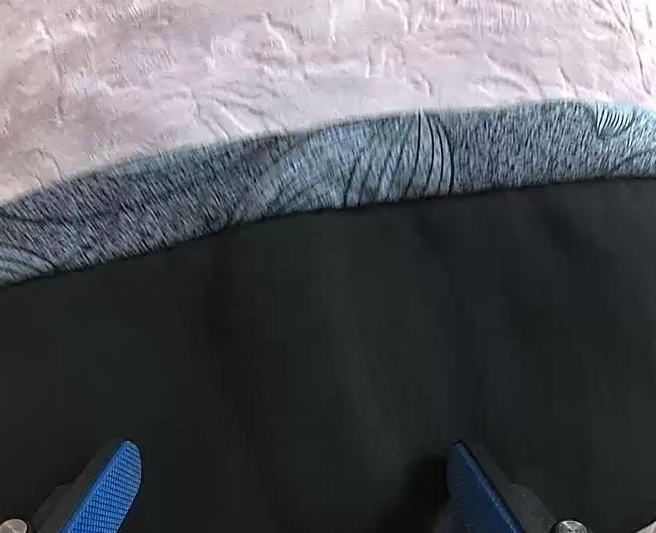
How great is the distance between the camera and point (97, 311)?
149mm

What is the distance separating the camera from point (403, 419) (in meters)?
0.14

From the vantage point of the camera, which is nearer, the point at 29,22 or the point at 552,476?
the point at 552,476

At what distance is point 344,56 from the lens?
0.18m

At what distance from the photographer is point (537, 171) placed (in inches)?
6.75

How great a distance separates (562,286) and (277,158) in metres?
0.12

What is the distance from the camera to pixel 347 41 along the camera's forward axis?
0.19 m

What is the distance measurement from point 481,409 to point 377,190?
0.301ft

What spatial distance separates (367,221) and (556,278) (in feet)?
0.27

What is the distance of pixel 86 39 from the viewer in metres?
0.19

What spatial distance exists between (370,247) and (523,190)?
75 millimetres

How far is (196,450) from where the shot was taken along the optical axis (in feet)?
0.44

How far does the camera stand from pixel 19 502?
12.4 cm

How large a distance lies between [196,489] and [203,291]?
7.3cm

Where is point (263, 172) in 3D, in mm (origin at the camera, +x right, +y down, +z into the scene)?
(-25, -37, 163)

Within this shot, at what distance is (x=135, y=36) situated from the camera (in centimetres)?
18.5

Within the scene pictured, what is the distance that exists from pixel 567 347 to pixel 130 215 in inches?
7.08

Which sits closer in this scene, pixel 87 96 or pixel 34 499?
pixel 34 499

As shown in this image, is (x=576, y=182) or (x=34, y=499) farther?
(x=576, y=182)

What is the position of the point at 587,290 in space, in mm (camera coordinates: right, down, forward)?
(108, 6, 154)

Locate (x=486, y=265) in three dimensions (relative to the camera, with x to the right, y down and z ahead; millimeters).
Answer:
(62, -2, 159)
